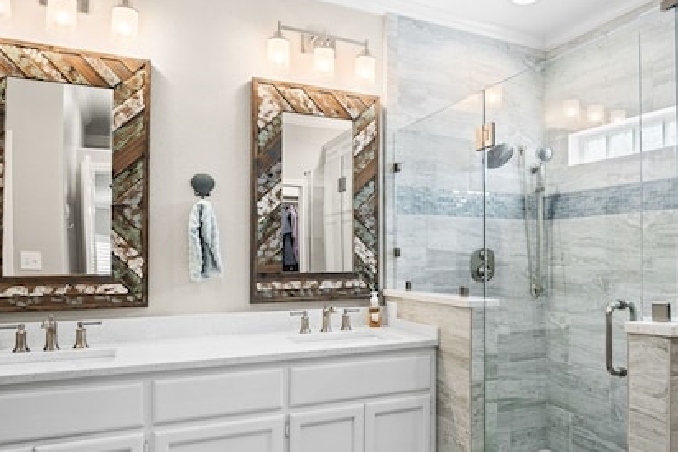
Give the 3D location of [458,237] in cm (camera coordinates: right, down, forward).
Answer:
(57, 6, 252)

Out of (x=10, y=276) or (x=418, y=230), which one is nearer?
(x=10, y=276)

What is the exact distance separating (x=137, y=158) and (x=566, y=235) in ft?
6.36

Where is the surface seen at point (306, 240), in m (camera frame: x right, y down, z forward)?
(-0.16, 0.08, 2.81)

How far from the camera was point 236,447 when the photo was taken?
2.04 metres

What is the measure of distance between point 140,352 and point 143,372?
247 mm

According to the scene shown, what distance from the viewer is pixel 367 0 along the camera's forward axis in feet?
9.81

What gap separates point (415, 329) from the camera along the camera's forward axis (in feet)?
8.49

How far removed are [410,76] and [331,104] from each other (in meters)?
0.53

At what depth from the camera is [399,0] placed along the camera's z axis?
3036 mm

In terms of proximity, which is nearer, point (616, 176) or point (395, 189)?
point (616, 176)

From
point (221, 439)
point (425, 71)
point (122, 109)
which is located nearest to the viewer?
point (221, 439)

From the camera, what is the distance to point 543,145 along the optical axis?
7.34 ft

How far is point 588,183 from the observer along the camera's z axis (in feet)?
7.20

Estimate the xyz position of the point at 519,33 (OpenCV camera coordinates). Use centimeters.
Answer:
(114, -120, 335)

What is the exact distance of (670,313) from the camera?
1400mm

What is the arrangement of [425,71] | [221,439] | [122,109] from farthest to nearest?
[425,71], [122,109], [221,439]

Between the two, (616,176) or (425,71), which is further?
(425,71)

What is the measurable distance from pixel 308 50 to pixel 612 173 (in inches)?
64.8

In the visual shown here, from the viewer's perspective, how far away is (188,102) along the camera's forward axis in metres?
2.67

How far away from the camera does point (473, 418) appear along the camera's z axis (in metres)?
2.16

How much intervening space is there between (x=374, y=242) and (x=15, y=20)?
1.84m

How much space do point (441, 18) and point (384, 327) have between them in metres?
1.81
